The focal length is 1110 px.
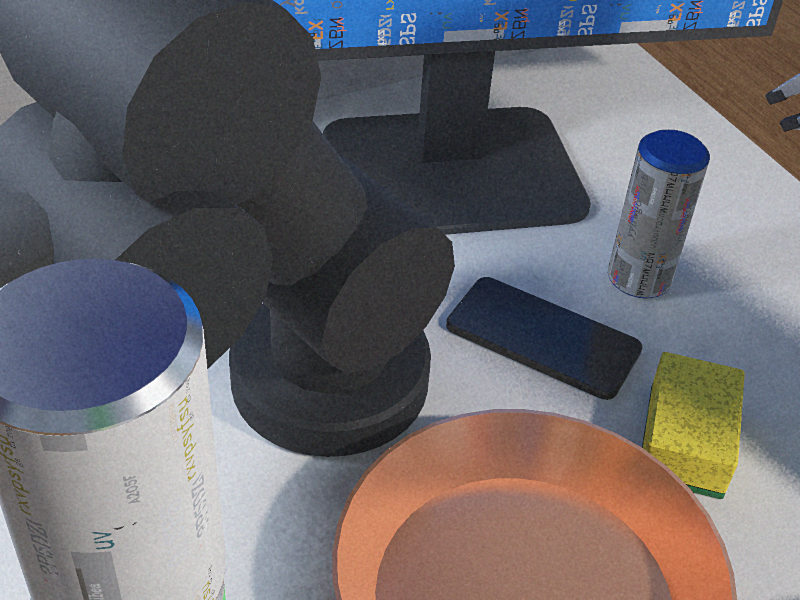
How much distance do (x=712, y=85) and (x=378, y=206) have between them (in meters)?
2.211

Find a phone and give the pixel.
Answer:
[545, 337]

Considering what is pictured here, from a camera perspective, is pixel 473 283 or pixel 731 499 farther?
pixel 473 283

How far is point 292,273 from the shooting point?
2.168 ft

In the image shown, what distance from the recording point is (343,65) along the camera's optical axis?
106.4 centimetres

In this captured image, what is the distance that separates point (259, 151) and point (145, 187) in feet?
0.208

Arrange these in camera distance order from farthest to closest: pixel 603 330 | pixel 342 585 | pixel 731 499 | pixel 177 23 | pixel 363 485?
pixel 603 330 → pixel 731 499 → pixel 363 485 → pixel 342 585 → pixel 177 23

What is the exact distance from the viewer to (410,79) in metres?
1.113

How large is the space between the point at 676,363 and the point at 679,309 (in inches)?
4.28

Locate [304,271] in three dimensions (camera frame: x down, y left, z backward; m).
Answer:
(-0.017, 0.057, -0.659)

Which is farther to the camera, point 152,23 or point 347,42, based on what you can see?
point 347,42

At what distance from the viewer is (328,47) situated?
885 mm

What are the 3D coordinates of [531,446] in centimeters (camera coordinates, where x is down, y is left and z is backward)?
(9.9, -8.9, -74.8)

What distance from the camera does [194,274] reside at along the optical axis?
53.2 cm

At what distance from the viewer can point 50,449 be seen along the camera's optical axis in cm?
28.5

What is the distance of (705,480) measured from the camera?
746mm

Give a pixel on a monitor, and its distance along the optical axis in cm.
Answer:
(456,87), 94.7 cm

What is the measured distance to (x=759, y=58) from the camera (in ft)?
9.182

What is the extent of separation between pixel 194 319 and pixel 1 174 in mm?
277
